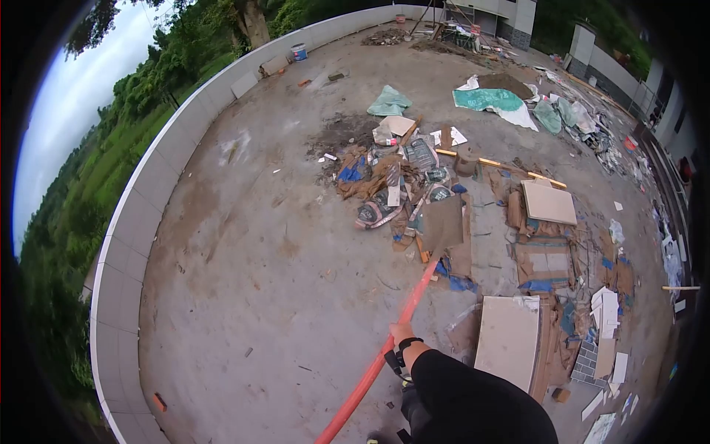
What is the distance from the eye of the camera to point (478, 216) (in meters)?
1.566

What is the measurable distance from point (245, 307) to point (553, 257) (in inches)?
95.05

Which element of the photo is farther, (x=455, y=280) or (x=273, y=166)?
(x=273, y=166)

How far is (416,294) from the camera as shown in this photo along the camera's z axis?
0.779 meters

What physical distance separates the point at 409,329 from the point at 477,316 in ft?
2.715

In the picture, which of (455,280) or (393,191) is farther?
(393,191)

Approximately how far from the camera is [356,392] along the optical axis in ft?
1.579

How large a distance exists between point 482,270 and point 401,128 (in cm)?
151.6

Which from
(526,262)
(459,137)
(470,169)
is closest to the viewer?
(526,262)

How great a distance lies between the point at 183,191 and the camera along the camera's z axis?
2.251 m

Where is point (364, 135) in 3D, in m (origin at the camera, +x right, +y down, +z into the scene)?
(0.038, -0.875, 2.106)

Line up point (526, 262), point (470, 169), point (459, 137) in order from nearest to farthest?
point (526, 262) < point (470, 169) < point (459, 137)

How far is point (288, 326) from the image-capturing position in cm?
135.8

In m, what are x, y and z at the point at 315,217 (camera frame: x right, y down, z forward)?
(-0.338, -0.057, 1.705)

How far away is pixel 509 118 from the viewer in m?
2.097

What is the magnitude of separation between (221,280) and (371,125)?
2025 millimetres

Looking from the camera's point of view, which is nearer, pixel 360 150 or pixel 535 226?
pixel 535 226

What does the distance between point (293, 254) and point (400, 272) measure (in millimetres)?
764

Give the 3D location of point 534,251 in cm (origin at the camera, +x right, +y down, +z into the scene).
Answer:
(130.9, 19.6, 132.8)

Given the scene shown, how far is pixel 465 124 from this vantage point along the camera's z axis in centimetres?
205.9

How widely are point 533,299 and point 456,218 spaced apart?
0.774m

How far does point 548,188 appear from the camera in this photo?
4.915 ft

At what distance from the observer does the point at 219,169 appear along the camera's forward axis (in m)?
2.293
